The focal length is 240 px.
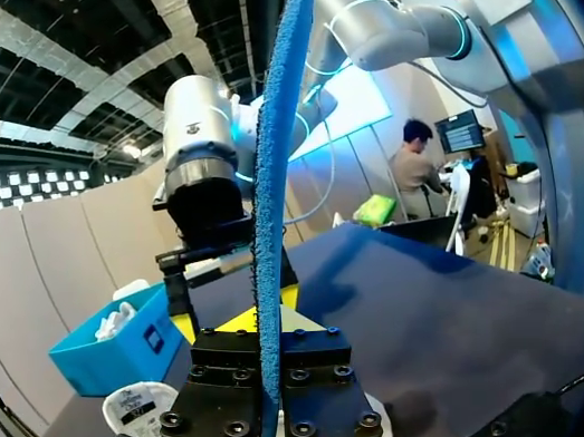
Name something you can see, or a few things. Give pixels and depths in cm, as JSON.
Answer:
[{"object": "insole", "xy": [274, 200], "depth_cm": 5.9}]

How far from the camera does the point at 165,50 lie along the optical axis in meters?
3.529

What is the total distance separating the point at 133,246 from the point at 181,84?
2452 millimetres

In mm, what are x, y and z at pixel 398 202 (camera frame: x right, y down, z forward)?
(885, -131, 1827)

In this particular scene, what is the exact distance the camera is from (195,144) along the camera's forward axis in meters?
0.238

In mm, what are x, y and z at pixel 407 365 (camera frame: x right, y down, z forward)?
(146, 179, 225)

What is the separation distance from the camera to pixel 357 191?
2.153 meters

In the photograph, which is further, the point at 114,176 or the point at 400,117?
the point at 114,176

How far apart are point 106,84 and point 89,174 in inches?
132.33

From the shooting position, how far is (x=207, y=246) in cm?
22.7

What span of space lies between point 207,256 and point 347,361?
0.627 feet

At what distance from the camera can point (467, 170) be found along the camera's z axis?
5.639 ft

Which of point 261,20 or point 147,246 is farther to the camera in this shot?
point 261,20

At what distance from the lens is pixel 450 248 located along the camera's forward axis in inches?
33.50

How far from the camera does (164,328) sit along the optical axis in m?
0.459

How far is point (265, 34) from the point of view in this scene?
4.580 metres

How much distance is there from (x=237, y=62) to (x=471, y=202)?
20.882ft

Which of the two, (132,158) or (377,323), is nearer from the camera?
(377,323)
